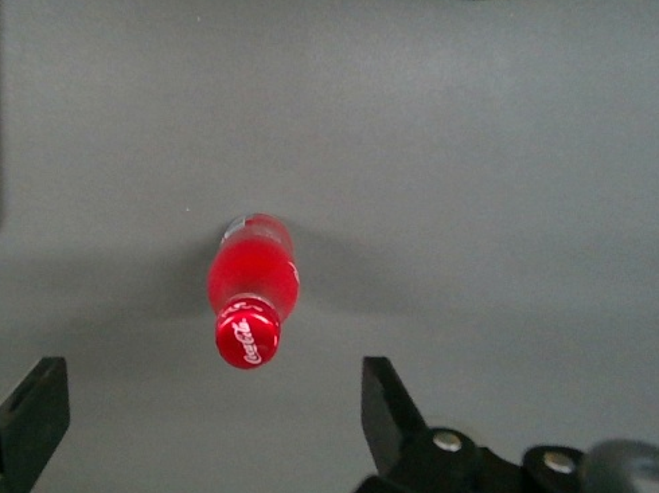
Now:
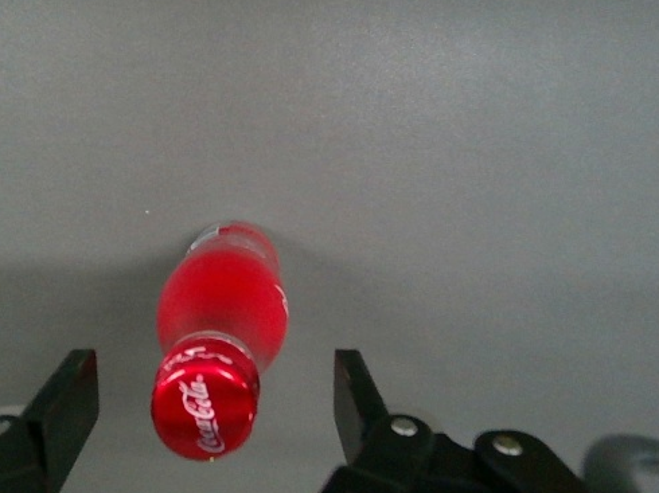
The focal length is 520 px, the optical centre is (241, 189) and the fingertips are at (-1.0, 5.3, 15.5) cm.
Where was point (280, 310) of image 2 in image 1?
[293, 280]
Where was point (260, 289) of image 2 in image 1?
[279, 266]
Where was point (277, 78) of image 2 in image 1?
[283, 98]
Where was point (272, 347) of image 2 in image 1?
[288, 305]
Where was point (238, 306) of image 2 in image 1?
[264, 278]
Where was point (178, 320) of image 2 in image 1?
[224, 288]
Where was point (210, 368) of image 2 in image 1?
[250, 314]
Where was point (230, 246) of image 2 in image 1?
[255, 235]
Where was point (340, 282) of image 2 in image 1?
[341, 256]
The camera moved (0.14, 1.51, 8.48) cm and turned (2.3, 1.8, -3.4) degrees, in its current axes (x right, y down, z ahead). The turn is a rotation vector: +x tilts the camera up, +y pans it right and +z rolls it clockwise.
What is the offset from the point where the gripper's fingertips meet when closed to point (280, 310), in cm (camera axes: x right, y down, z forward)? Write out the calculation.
Match in image 1: (293, 280)
Lens distortion: small
With the camera's turn undone = (293, 280) rotated by (-2.3, -1.8, 3.4) degrees = (271, 304)
Parallax in x = 271 - 280 = -9 px, too small to triangulate
Estimated depth ≈ 19.8 cm
Right of the camera = (x - centre x) × depth / focal length = (280 - 241) × 19.8 / 520 = 1.5 cm
Down from the camera = (y - centre y) × depth / focal length = (310 - 189) × 19.8 / 520 = 4.6 cm
From the fingertips = (right, down, depth) - fingertips = (1.5, 4.6, 19.8) - (-1.0, 5.3, 15.5) = (2.5, -0.7, 4.3) cm
Would closing now pinch that exact spot? no
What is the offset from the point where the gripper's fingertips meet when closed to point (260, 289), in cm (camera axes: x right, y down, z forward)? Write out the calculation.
Match in image 1: (279, 266)
Lens distortion: small
With the camera's turn undone = (279, 266) rotated by (-2.3, -1.8, 3.4) degrees = (258, 289)
Parallax in x = 258 - 260 = -2 px, too small to triangulate
Estimated depth ≈ 18.5 cm
Right of the camera = (x - centre x) × depth / focal length = (260 - 241) × 18.5 / 520 = 0.7 cm
Down from the camera = (y - centre y) × depth / focal length = (289 - 189) × 18.5 / 520 = 3.6 cm
From the fingertips = (right, down, depth) - fingertips = (0.7, 3.6, 18.5) - (-1.0, 5.3, 15.5) = (1.7, -1.7, 3.0) cm
Would closing now pinch that exact spot? no
